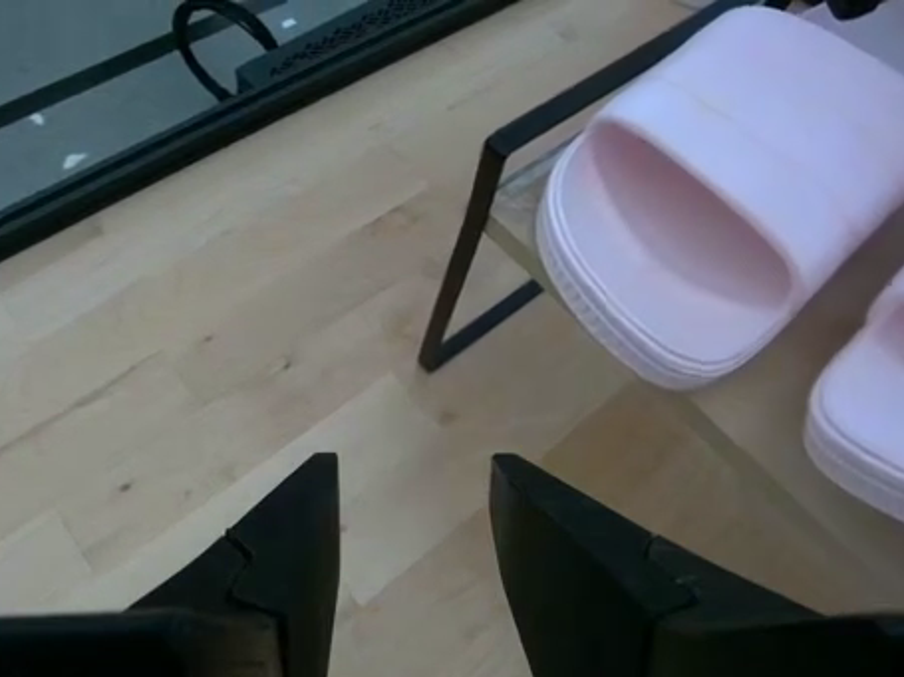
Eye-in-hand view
**From the camera's perspective on the wrist, up or down to point at the light pink slide at (738, 169)?
A: down
B: up**
B

**How far left or right should I steer the arm to line up with the light pink slide at (738, 169)?
A: 11.4 cm to the left
B: 11.4 cm to the right**
B

**how far forward must the claw go to be level with the light pink slide at (738, 169)
A: 22.6 cm
B: 12.1 cm**
B

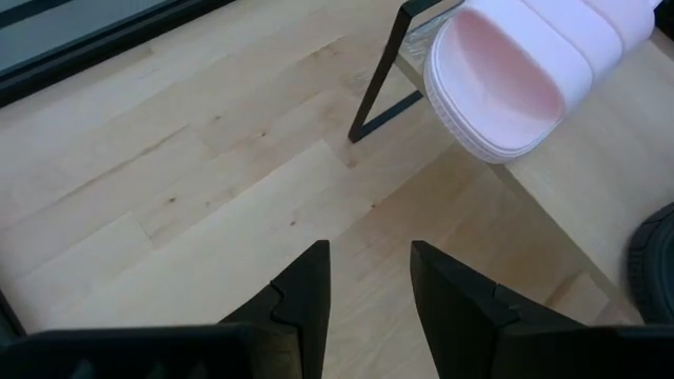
**From the camera's perspective on the wrist, up or down to point at the pink slide?
A: up
B: down**
A

**How far left or right should I steer the arm to line up with the pink slide?
A: 9.5 cm to the left
B: 9.5 cm to the right**
B

**how far forward must the claw go to be level with the pink slide
A: 11.4 cm
B: 6.1 cm
C: 21.4 cm
D: 3.2 cm**
A

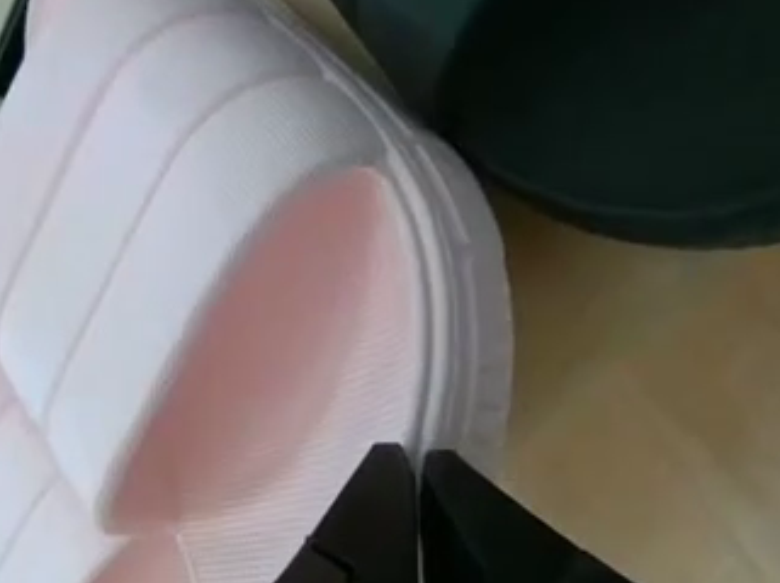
**From the camera's perspective on the wrist, up or down to point at the pink slide?
A: down
B: up**
B

**How far left or right should I steer the arm to line up with the pink slide?
A: 3.4 cm to the left
B: 3.4 cm to the right**
A

**how far forward must the claw go to be level with the pink slide
A: 5.0 cm
B: 7.8 cm**
A

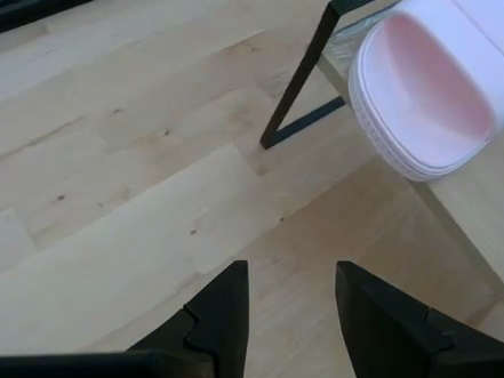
**From the camera's perspective on the wrist, up or down to point at the pink slide?
A: down
B: up**
B

**How far left or right should I steer the arm to line up with the pink slide?
A: 9.6 cm to the right
B: 9.6 cm to the left**
A

**how far forward must the claw go to be level with the pink slide
A: 36.0 cm
B: 20.2 cm
C: 11.4 cm**
C

